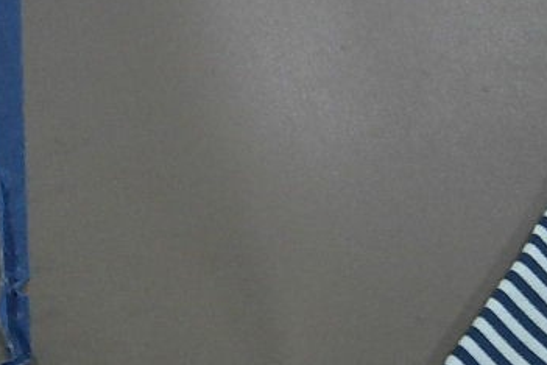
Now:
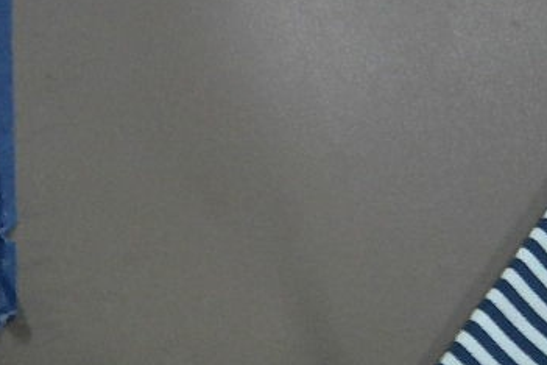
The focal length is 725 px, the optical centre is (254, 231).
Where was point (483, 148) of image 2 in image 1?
[456, 206]
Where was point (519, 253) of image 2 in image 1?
[489, 303]
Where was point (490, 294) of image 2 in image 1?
[462, 340]
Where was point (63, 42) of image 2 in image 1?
[71, 109]
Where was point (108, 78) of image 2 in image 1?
[113, 143]
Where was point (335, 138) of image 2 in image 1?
[321, 197]
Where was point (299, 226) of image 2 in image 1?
[289, 279]
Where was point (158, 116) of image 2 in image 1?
[159, 177]
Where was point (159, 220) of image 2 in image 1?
[161, 275]
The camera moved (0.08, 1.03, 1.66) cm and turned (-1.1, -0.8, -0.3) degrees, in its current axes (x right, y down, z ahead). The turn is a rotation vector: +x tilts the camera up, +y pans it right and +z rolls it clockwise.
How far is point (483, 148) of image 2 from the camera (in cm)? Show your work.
Match in image 1: (456, 206)
Lens distortion: small
Without the rotation = (456, 206) rotated by (1.1, 0.8, 0.3) degrees = (467, 193)
Parallax in y = 193 − 148 = 45 px
Pixels from centre = 193 − 231 = -38 px
Depth = (focal length × move down − pixels from centre × move ahead) ÷ parallax = (725 × 1.03 − (-38) × 1.66) ÷ 45 = (746.75 − (-63.08)) ÷ 45 = 809.83 ÷ 45 = 18.0 cm
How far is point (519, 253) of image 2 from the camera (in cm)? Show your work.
Match in image 1: (489, 303)
Lens distortion: small
Without the rotation = (489, 303) rotated by (1.1, 0.8, 0.3) degrees = (499, 291)
Parallax in y = 291 − 253 = 38 px
Pixels from centre = 291 − 231 = 60 px
Depth = (focal length × move down − pixels from centre × move ahead) ÷ parallax = (725 × 1.03 − 60 × 1.66) ÷ 38 = (746.75 − 99.6) ÷ 38 = 647.15 ÷ 38 = 17.0 cm
